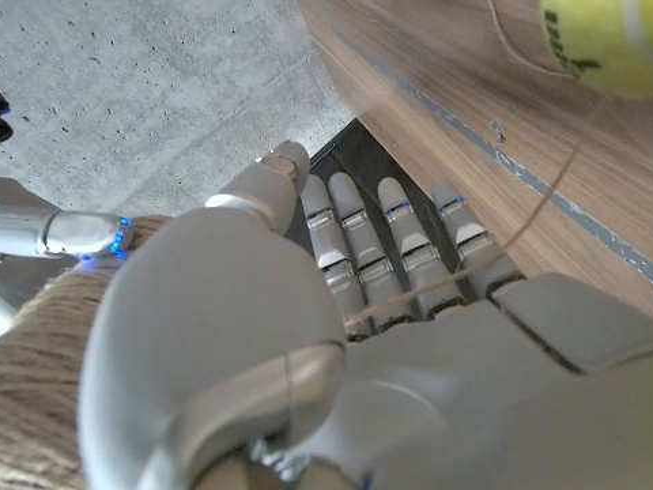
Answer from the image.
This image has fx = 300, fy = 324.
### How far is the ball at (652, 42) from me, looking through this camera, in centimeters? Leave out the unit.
7.2

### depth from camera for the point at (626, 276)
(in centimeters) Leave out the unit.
20.7

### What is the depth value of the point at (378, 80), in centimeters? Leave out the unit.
48.4

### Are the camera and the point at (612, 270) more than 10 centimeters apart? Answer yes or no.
yes

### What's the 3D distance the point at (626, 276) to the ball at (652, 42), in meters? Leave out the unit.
0.210

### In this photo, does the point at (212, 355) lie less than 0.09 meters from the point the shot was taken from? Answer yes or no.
yes

